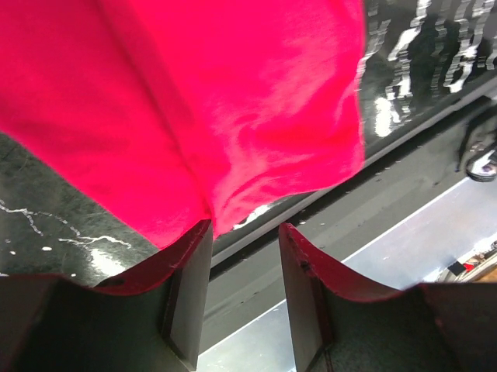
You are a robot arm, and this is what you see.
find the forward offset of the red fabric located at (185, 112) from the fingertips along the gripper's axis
About 0.040 metres
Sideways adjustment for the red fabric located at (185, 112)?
0.029 metres to the left
